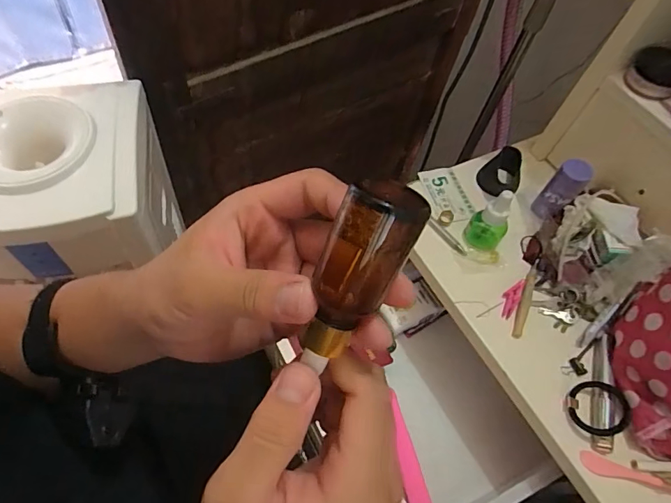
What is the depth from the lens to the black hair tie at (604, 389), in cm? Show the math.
Edges: (566, 409), (631, 409)
Actual span across the line of sight ≈ 6.5 cm
Span in the image = 631 − 566 = 65 px
Focal length ≈ 430 px
Distance from the camera = focal length × actual span ÷ span in the image = 430 × 6.5 ÷ 65 = 43.0 cm
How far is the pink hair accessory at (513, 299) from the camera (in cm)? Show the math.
Edges: (518, 281), (507, 319)
Actual span across the line of sight ≈ 4.6 cm
Span in the image = √((518 − 507)² + (319 − 281)²) = 40 px
Distance from the camera = focal length × actual span ÷ span in the image = 430 × 4.6 ÷ 40 = 49.4 cm
